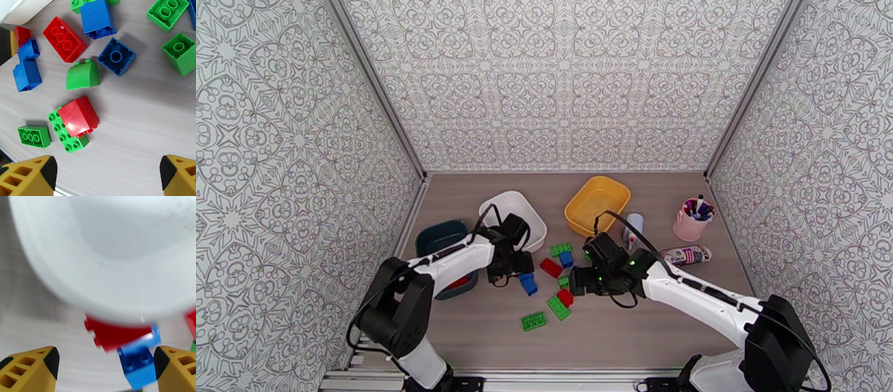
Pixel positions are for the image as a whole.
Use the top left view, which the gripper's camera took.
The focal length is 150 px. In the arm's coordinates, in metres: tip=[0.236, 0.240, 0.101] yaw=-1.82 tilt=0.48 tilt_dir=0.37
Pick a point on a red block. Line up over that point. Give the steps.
Red block: at (77, 116)
Where the gripper would land: (134, 126)
Gap right in the picture ~ -0.060 m
Gap up in the picture ~ 0.017 m
Picture right, in the arm's axes = (cos(yaw), sin(yaw)) = (cos(-1.82), sin(-1.82)) = (-0.247, -0.969)
Picture up, in the arm's axes = (-sin(yaw), cos(yaw)) = (0.969, -0.247)
Move = gap right * picture right + gap up * picture up = -0.060 * (-0.247, -0.969) + 0.017 * (0.969, -0.247) = (0.031, 0.054) m
Goal = tip + move = (0.236, 0.240) + (0.031, 0.054) = (0.267, 0.294) m
Length of the move = sqrt(0.031**2 + 0.054**2) = 0.062 m
Lined up already (within 0.02 m)? 0.062 >= 0.02, so no
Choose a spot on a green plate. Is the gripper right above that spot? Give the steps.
Green plate: at (66, 142)
Where the gripper would land: (134, 126)
Gap right in the picture ~ -0.088 m
Gap up in the picture ~ -0.026 m
Picture right, in the arm's axes = (cos(yaw), sin(yaw)) = (cos(-1.82), sin(-1.82)) = (-0.247, -0.969)
Picture up, in the arm's axes = (-sin(yaw), cos(yaw)) = (0.969, -0.247)
Move = gap right * picture right + gap up * picture up = -0.088 * (-0.247, -0.969) + (-0.026) * (0.969, -0.247) = (-0.003, 0.092) m
Goal = tip + move = (0.236, 0.240) + (-0.003, 0.092) = (0.233, 0.332) m
Length of the move = sqrt((-0.003)**2 + 0.092**2) = 0.092 m
Lined up (within 0.02 m)? 0.092 >= 0.02, so no
